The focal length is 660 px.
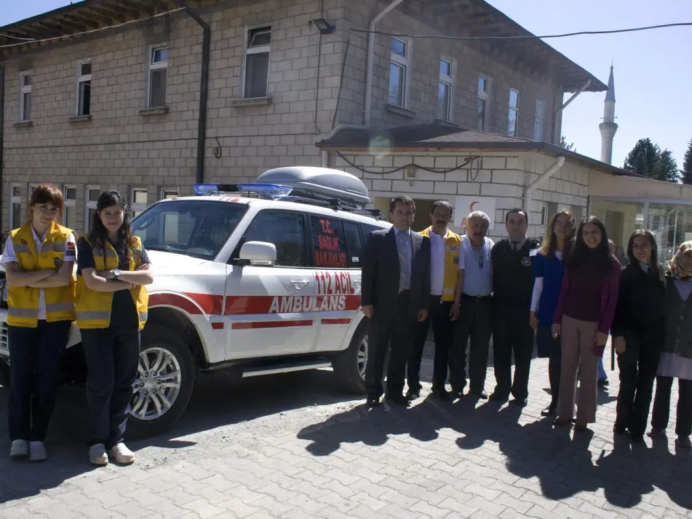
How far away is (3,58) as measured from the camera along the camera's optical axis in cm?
1935

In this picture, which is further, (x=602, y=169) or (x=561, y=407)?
(x=602, y=169)

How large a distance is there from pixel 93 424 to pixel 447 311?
348 centimetres

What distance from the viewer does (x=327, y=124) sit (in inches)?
474

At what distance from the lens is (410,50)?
13566mm

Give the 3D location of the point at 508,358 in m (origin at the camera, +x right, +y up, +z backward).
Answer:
(1.59, -0.97, -6.53)

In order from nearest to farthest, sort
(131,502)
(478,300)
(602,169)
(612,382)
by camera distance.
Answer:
1. (131,502)
2. (478,300)
3. (612,382)
4. (602,169)

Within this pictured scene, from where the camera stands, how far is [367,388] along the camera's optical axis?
6101 mm

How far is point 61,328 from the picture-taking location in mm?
4323

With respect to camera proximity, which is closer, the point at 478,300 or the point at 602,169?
the point at 478,300

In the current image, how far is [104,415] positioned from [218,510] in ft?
3.73

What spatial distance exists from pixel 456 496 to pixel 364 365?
260cm

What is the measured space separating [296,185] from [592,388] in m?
3.58

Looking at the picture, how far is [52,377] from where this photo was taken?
4.32 m

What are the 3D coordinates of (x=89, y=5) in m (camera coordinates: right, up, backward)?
(-5.81, 5.75, -14.91)

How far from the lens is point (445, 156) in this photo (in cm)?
1106

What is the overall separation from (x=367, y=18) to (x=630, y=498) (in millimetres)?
10110

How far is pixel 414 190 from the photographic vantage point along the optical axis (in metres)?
11.4

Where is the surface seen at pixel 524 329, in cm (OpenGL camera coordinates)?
(170, -67, -632)

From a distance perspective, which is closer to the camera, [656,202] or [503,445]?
[503,445]

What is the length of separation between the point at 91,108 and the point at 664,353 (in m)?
14.9

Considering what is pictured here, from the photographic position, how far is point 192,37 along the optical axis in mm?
14161

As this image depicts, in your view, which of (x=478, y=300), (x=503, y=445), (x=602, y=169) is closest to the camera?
(x=503, y=445)
